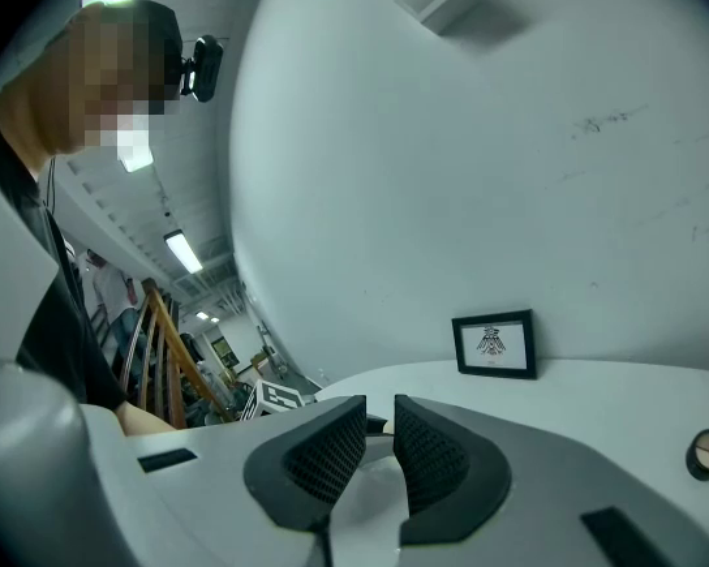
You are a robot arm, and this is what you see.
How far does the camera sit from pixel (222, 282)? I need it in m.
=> Its depth is about 3.670 meters.
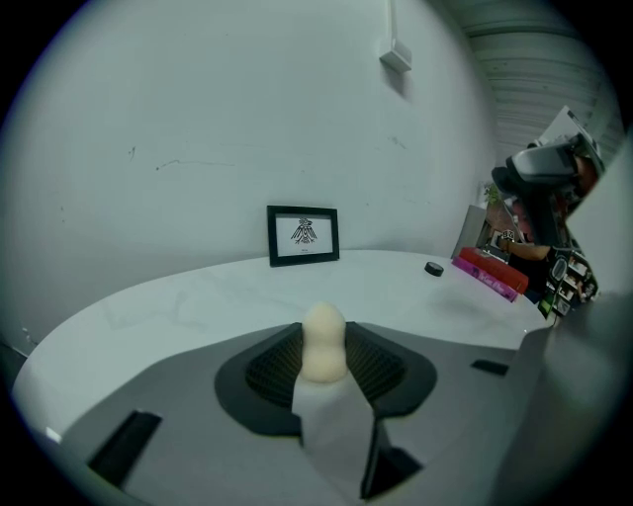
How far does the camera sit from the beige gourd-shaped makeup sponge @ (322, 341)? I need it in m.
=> Its depth is about 0.097 meters.
